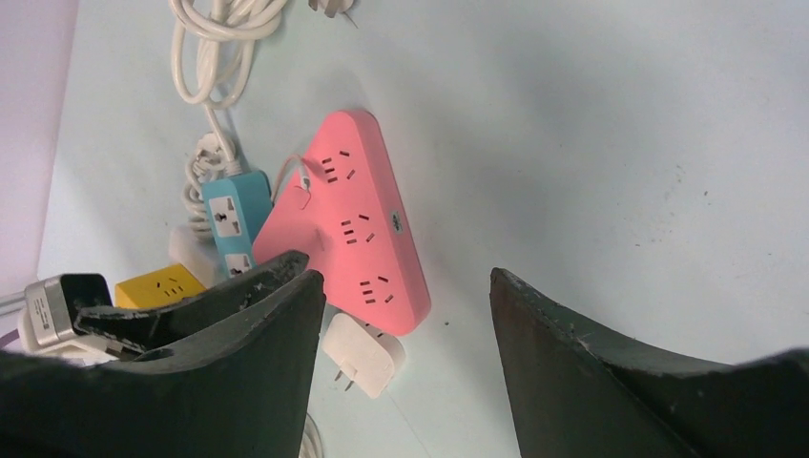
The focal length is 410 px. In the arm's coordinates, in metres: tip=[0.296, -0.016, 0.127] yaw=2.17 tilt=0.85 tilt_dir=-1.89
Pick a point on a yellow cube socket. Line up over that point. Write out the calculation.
Yellow cube socket: at (158, 288)
Spot straight below the gripper: (517, 220)
Error right in the picture ≈ -0.310 m
Error up in the picture ≈ -0.090 m
Picture right, in the arm's axes = (cos(yaw), sin(yaw)) = (cos(2.17), sin(2.17)) = (-0.564, 0.826)
Picture up, in the arm's axes = (-sin(yaw), cos(yaw)) = (-0.826, -0.564)
Move = error right × picture right + error up × picture up = -0.310 × (-0.564, 0.826) + (-0.090) × (-0.826, -0.564) = (0.249, -0.205) m
Goal = tip + move = (0.296, -0.016) + (0.249, -0.205) = (0.545, -0.221) m
Length of the move = √(0.249² + (-0.205)²) = 0.323 m
Lined up to begin with (within 0.02 m)? 0.323 ≥ 0.02, so no
